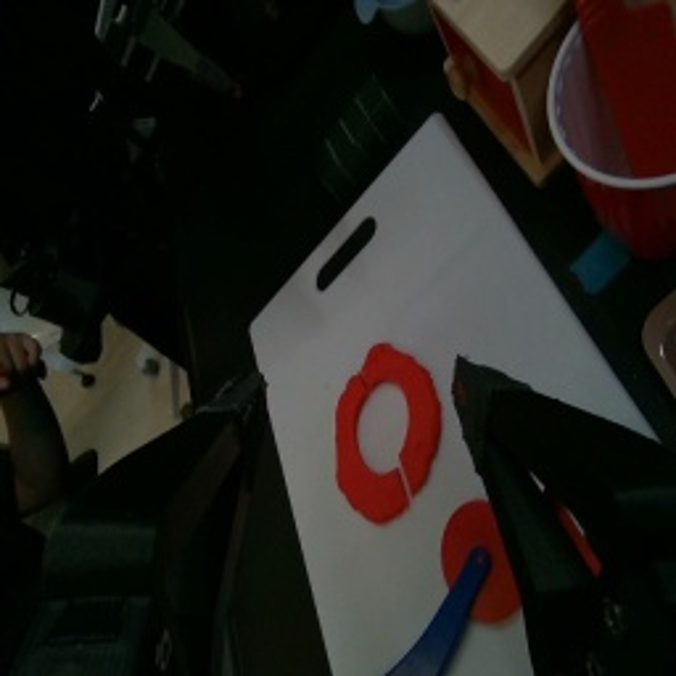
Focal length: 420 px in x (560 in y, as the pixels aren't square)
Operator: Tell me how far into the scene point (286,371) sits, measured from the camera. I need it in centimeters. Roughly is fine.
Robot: Point (286,371) sits about 45cm away.
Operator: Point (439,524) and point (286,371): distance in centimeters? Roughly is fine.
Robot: It's about 21cm.
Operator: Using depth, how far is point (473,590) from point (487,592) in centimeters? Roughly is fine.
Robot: Straight line: 1cm.
